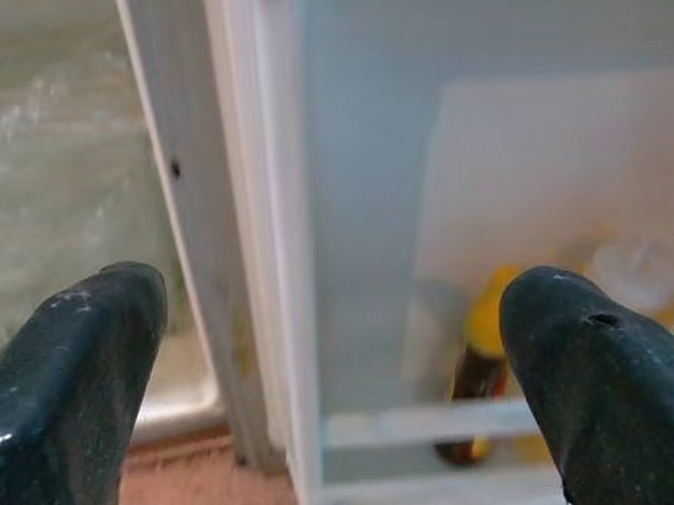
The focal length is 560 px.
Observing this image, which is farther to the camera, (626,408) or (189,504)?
(189,504)

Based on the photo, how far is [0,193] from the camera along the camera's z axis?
1.221ft

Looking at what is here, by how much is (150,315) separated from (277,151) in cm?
7.8

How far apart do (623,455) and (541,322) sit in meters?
0.023

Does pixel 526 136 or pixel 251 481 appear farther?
pixel 251 481

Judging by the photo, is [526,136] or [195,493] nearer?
[526,136]

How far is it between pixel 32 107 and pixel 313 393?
0.883ft

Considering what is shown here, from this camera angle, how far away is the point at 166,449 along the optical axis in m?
0.463

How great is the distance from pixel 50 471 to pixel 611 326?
70mm

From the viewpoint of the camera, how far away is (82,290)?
7.8 cm

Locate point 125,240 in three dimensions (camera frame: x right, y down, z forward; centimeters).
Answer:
(-16.5, -1.0, 42.5)

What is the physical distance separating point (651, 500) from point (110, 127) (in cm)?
36.9

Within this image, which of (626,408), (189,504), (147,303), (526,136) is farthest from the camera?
(189,504)

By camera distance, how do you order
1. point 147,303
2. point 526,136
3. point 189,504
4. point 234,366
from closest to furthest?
point 147,303 → point 526,136 → point 234,366 → point 189,504

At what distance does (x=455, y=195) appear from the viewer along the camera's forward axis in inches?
10.49

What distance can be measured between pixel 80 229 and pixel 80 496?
0.381 m

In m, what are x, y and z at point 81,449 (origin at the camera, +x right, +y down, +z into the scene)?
(-0.031, 0.024, 0.065)

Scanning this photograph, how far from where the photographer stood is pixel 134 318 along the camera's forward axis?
8.3 cm

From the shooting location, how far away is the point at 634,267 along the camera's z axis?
270 millimetres

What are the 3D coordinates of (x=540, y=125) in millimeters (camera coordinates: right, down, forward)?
(87, -55, 247)

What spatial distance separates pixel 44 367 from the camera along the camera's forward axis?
0.202ft

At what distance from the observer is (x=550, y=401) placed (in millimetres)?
88

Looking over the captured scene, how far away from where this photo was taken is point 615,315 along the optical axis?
7.7cm
